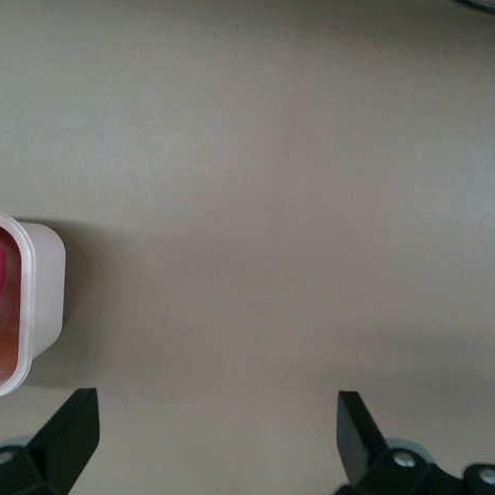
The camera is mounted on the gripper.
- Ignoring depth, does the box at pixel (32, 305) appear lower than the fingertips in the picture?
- No.
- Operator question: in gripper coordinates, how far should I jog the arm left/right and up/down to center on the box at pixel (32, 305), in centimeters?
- You'd move 25.2 centimeters left and 4.1 centimeters down.
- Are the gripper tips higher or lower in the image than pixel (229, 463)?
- In the image, the gripper tips appear higher than pixel (229, 463).
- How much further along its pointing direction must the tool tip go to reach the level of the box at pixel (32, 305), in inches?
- Roughly 13.0 inches.
